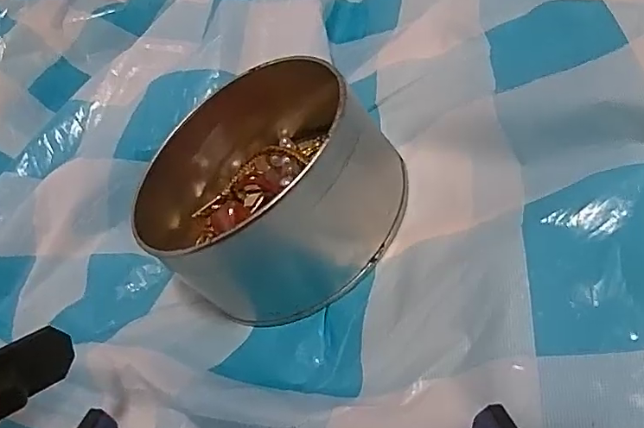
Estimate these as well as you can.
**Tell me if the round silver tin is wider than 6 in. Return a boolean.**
false

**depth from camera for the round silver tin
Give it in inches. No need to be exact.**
7

